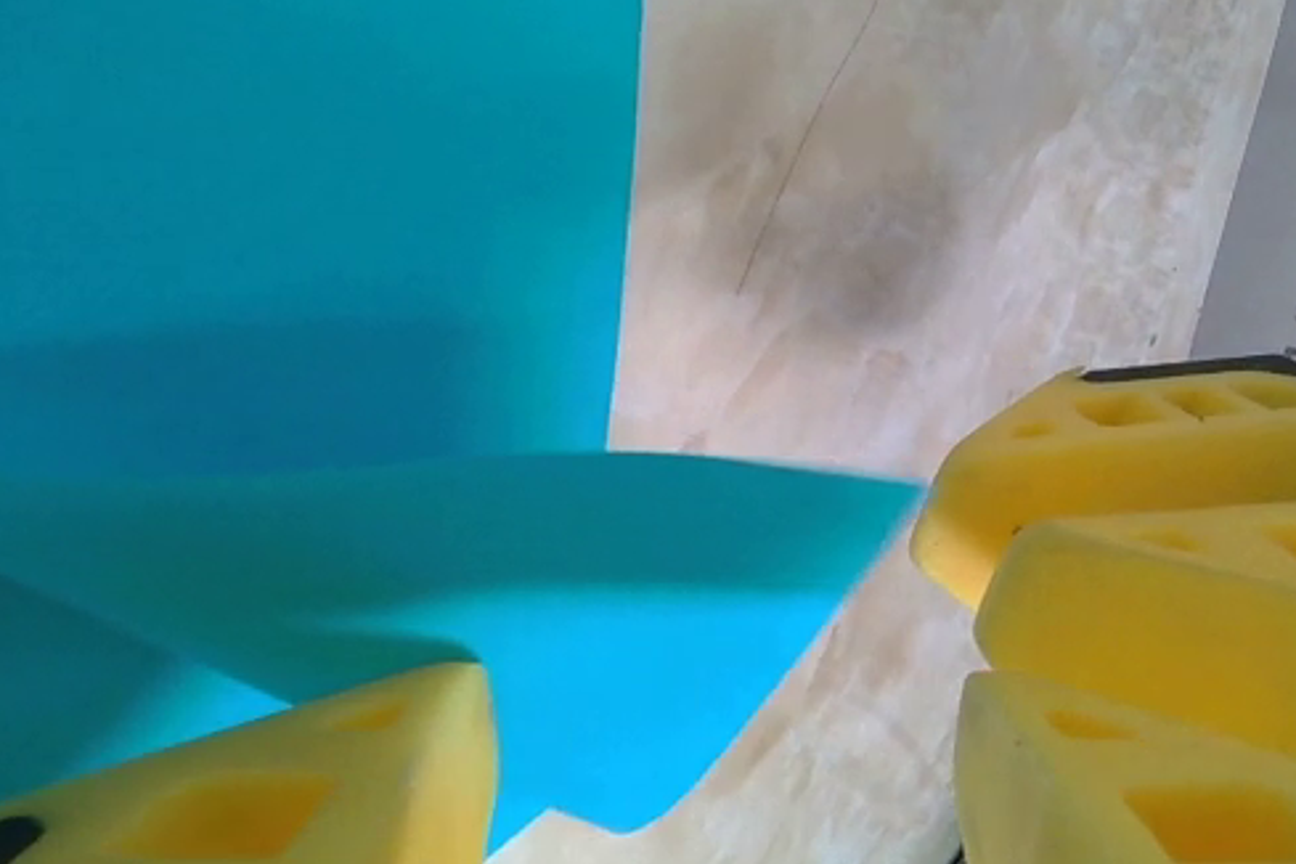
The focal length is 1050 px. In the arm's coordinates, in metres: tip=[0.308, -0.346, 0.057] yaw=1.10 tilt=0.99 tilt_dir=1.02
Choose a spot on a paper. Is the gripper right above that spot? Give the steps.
Paper: at (261, 38)
Going straight down, the gripper lands at: (412, 544)
Error right in the image ≈ -0.004 m
Error up in the image ≈ 0.055 m
Image right, in the arm's axes = (cos(yaw), sin(yaw)) = (cos(1.10), sin(1.10)) = (0.454, 0.891)
Image up, in the arm's axes = (-sin(yaw), cos(yaw)) = (-0.891, 0.454)
Move = error right × image right + error up × image up = -0.004 × (0.454, 0.891) + 0.055 × (-0.891, 0.454) = (-0.051, 0.021) m
Goal = tip + move = (0.308, -0.346) + (-0.051, 0.021) = (0.257, -0.325) m
Distance to move = √((-0.051)² + 0.021²) = 0.055 m
Lined up (within 0.02 m)? 0.055 ≥ 0.02, so no
